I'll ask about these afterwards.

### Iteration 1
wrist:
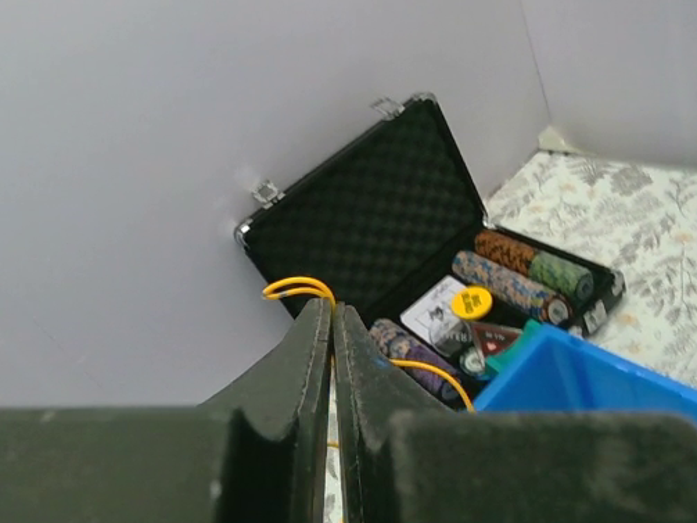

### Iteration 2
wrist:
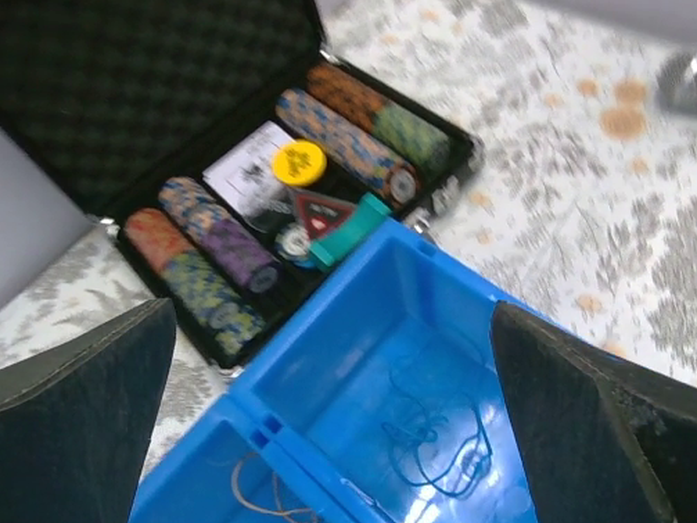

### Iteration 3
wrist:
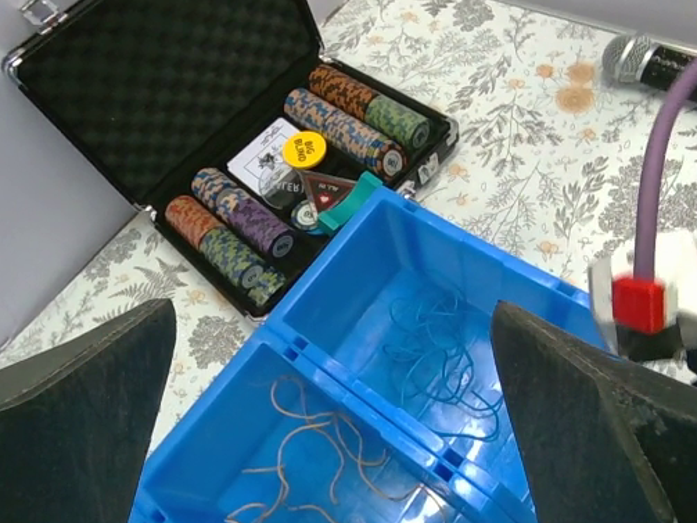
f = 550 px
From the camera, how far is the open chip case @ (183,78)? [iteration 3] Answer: About 0.568 meters
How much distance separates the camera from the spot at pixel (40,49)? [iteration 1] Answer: About 0.473 meters
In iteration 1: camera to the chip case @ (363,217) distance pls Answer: About 0.676 meters
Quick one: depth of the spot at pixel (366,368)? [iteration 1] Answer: About 0.095 meters
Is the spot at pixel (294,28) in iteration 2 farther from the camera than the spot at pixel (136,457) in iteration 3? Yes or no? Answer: Yes
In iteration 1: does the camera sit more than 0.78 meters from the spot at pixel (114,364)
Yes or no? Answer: No
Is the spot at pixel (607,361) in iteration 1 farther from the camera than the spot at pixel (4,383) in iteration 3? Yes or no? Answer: Yes
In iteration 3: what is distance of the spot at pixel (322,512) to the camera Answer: About 0.445 meters
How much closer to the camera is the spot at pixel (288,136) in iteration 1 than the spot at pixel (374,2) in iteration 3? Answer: 0.116 meters
